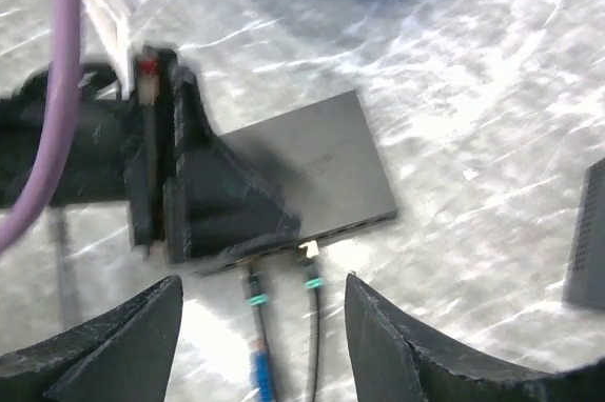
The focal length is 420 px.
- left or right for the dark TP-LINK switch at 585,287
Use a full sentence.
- The dark TP-LINK switch at 585,287 is positioned to the gripper's right.
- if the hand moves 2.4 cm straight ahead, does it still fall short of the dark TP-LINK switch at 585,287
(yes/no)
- Yes
